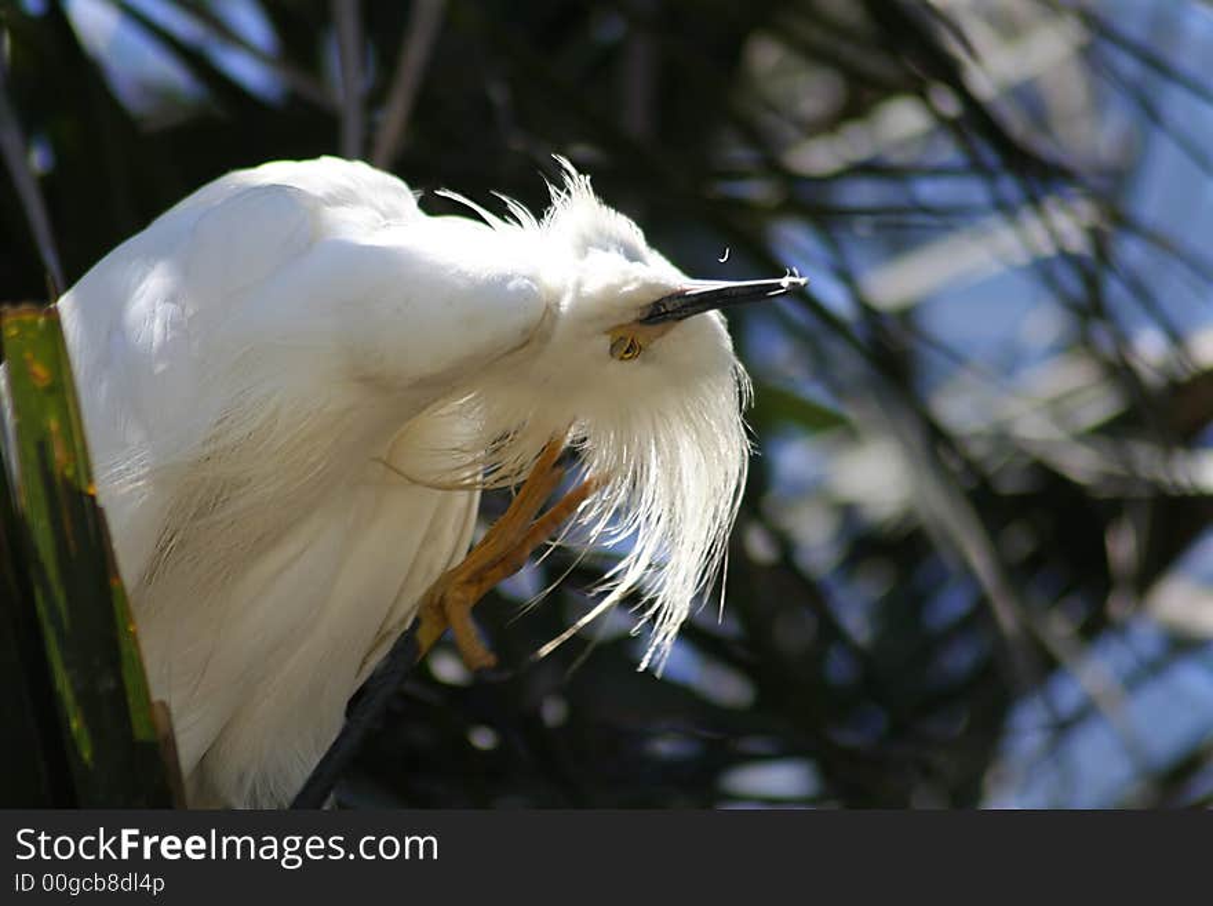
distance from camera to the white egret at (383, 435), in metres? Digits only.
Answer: 1.219
